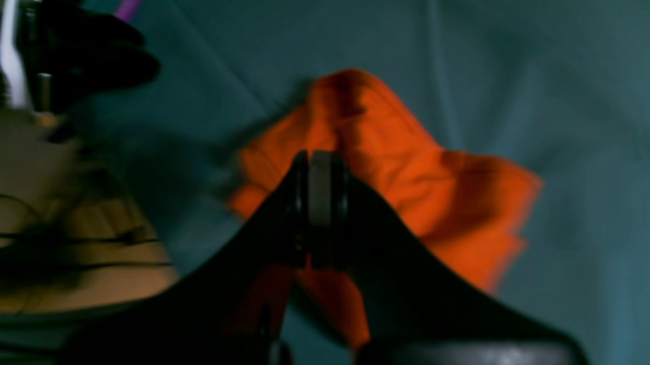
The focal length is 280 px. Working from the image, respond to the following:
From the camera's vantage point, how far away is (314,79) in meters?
0.289

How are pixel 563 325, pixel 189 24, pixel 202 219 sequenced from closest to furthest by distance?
pixel 563 325 → pixel 202 219 → pixel 189 24

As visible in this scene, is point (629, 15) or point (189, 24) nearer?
point (629, 15)

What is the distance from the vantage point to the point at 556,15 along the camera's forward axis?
10.24 inches

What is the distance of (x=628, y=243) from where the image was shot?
0.205 metres

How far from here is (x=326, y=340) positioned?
220 millimetres

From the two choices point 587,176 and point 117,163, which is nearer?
point 587,176

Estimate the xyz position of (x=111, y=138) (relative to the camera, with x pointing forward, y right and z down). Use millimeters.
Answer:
(309, -239, -50)

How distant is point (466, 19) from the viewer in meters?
0.276

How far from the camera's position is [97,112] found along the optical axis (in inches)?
12.65

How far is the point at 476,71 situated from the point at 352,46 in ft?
0.405

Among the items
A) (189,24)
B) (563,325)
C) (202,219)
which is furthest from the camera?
(189,24)

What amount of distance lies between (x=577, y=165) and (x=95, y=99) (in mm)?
499

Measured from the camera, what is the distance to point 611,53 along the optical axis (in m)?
0.242

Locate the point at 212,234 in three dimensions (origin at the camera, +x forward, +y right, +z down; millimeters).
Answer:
(259, -106, 48)

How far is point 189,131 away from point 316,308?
0.721ft

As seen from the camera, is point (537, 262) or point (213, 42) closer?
point (537, 262)

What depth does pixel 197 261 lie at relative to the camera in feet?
0.836

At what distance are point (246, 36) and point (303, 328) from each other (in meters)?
0.311

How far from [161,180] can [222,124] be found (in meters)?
0.084

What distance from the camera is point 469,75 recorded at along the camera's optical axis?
0.260 m

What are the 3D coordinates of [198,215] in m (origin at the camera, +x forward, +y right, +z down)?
(0.267, -0.122, 0.032)

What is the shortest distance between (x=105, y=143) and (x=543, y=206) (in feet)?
1.417
